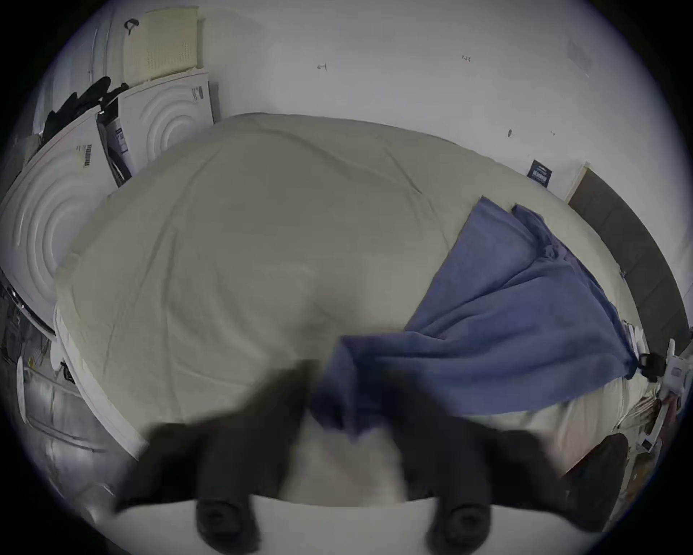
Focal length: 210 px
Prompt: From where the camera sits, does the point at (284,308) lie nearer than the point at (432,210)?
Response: yes

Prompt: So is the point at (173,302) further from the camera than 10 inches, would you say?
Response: no

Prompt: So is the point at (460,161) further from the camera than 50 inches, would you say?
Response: no

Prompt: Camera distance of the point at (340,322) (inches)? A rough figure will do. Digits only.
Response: 7

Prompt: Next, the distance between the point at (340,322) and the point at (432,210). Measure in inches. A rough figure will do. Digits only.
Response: 9

